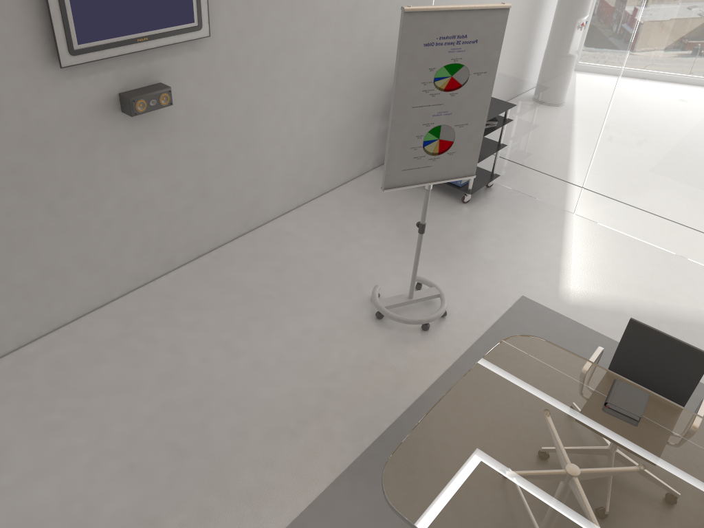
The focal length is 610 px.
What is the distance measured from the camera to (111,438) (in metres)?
3.35

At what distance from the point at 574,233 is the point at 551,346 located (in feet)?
8.61

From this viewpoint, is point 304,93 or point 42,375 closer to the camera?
point 42,375

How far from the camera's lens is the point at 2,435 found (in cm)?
331

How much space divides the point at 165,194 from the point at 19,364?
1422mm

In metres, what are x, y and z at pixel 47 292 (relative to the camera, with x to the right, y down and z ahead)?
(-1.92, 0.18, 3.84)

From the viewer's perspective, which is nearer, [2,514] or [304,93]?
[2,514]

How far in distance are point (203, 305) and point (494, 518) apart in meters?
2.63

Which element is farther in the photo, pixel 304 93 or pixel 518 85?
pixel 518 85

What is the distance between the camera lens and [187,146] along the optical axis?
13.8ft

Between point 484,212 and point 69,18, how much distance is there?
376 cm

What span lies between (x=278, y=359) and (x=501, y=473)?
1.82 m

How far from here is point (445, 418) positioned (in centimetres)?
269

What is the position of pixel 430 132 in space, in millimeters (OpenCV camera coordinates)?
(461, -777, 3599)

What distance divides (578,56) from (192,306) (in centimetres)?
375

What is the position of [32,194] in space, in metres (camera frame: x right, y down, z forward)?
(-1.83, -0.40, 3.49)

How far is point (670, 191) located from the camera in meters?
5.11

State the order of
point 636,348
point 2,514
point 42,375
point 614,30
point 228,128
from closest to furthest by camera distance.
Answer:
point 2,514, point 636,348, point 42,375, point 228,128, point 614,30

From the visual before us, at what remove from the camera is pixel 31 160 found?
3398 mm

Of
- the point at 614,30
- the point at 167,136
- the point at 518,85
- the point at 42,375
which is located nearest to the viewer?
the point at 42,375

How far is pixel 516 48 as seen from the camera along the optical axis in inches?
214

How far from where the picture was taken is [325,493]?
124 inches

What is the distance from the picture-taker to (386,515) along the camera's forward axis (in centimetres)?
308
